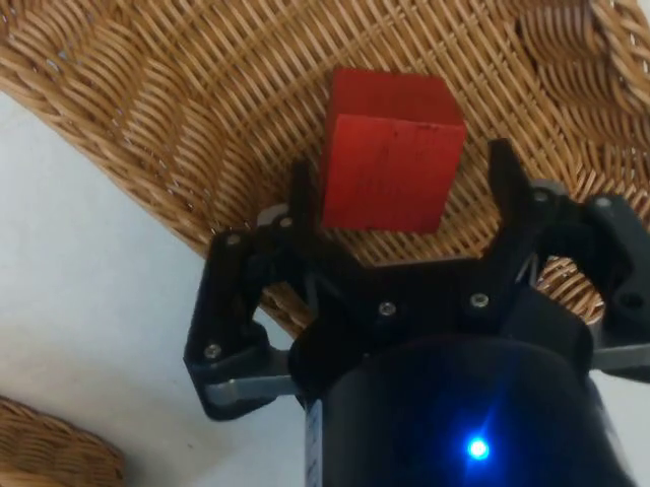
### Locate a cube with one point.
(391, 149)

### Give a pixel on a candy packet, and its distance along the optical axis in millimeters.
Not in frame.

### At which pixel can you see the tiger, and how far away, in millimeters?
Not visible.

